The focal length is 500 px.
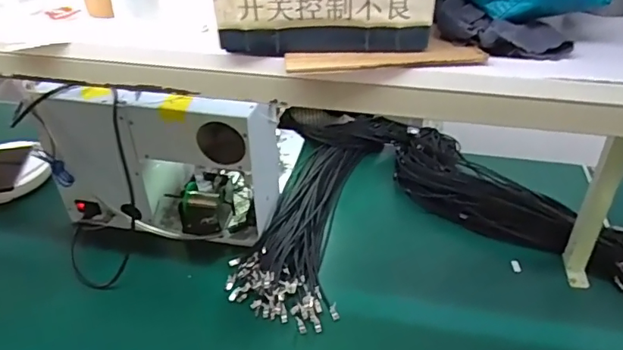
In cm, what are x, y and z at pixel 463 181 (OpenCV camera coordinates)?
(29.7, 1.3, 98.3)

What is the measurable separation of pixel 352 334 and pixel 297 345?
8.9cm

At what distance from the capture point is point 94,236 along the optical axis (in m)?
0.97

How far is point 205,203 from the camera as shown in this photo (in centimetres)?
92.7

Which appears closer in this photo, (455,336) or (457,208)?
(455,336)

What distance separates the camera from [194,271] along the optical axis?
87.3cm

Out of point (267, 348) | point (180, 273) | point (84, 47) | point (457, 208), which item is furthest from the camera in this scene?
point (457, 208)

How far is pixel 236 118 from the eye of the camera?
785 millimetres

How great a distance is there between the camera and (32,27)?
51.3 centimetres

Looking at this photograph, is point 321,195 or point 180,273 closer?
point 180,273

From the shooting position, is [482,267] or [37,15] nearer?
[37,15]

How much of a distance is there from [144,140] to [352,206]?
1.394 feet

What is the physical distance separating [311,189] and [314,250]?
152mm

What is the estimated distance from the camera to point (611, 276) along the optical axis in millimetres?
839

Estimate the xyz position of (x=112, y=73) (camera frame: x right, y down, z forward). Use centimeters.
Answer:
(-19.8, -10.2, 50.1)

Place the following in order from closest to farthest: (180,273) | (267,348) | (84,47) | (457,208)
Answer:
(84,47) < (267,348) < (180,273) < (457,208)

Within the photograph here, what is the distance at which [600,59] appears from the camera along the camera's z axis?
0.50 meters

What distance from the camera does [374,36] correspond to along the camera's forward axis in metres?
0.43

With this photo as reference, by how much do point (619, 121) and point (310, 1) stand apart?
331 millimetres

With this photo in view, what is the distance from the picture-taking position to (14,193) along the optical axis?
1.02m

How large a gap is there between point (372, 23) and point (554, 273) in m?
0.65

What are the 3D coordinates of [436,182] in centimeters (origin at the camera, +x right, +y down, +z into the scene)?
(25.0, 1.6, 100.1)

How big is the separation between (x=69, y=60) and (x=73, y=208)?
0.55 meters
